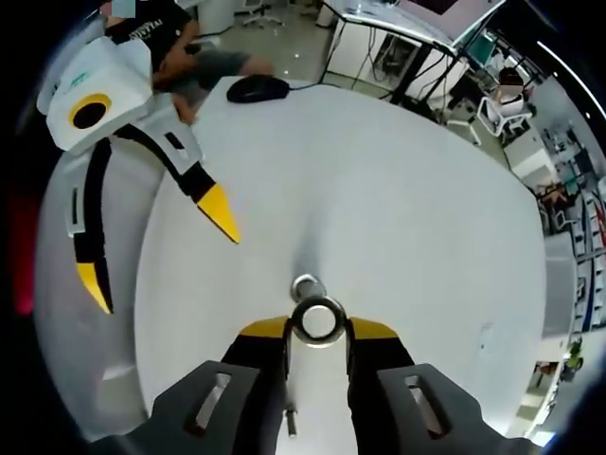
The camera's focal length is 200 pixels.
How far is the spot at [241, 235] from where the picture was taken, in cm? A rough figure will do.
22 cm

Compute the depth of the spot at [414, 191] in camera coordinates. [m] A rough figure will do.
0.28 m

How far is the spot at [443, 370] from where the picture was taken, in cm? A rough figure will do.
21 cm

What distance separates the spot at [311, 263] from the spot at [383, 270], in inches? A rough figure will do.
4 in

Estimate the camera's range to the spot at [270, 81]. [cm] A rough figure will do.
27 cm

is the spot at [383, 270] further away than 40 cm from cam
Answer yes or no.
no

